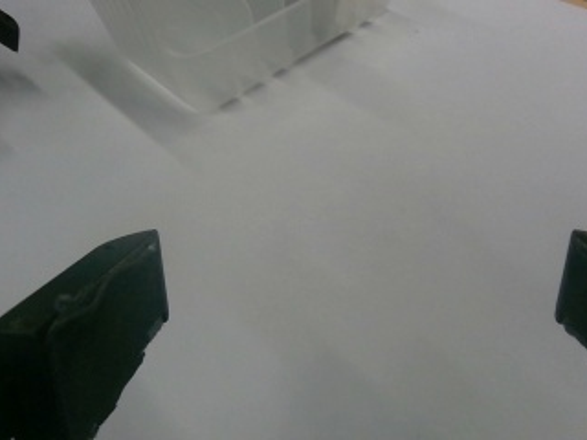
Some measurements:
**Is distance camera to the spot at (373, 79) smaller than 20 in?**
yes

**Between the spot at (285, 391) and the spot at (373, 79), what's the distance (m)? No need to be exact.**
My estimate is 0.23 m.

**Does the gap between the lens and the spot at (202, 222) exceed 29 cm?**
no

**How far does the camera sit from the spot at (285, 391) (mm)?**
Close to 173 mm.

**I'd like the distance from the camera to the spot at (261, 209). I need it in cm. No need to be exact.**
It's 23 cm away.

